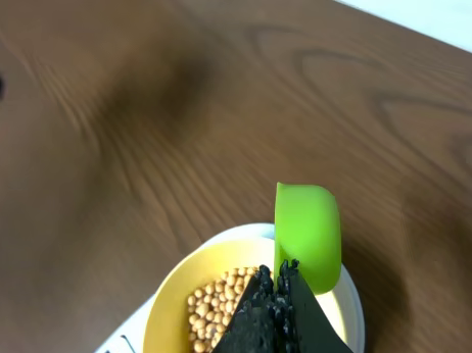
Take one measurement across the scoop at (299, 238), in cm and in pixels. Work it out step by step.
Real size: about 2.4 cm
Edge pixels: (275, 238), (341, 239)
Size in pixels = sqrt((341 - 275)^2 + (239 - 238)^2) = 66 px
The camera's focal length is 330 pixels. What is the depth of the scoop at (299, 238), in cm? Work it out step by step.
Distance from the camera = focal length * real size / size in pixels = 330 * 2.4 / 66 = 12.0 cm
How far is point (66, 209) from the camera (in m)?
0.367
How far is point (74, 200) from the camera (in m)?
0.371
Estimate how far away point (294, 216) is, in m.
0.115
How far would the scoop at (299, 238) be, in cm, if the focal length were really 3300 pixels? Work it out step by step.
Distance from the camera = focal length * real size / size in pixels = 3300 * 2.4 / 66 = 120.0 cm
